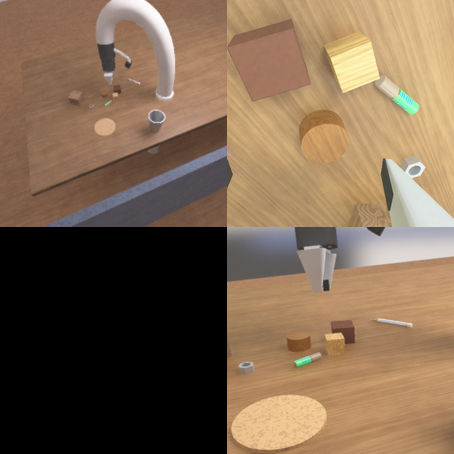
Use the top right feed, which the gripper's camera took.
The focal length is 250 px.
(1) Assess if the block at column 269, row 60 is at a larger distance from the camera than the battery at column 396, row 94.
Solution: No.
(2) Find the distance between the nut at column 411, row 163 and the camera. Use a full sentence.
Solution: The nut at column 411, row 163 lies at roughly 0.242 m from the camera.
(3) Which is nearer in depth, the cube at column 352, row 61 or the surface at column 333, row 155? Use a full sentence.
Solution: Of the cube at column 352, row 61 and the surface at column 333, row 155, the one in front from the camera's view is the cube at column 352, row 61.
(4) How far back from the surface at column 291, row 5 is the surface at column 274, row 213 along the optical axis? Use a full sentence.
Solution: How much farther the surface at column 274, row 213 is than the surface at column 291, row 5 from the camera: 0.096 m.
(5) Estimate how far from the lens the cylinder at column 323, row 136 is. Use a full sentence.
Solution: The estimated depth of the cylinder at column 323, row 136 from the camera is 0.188 m.
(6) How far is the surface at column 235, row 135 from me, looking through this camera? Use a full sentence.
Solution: Relative to the camera, the surface at column 235, row 135 sits at a depth of 0.196 m.
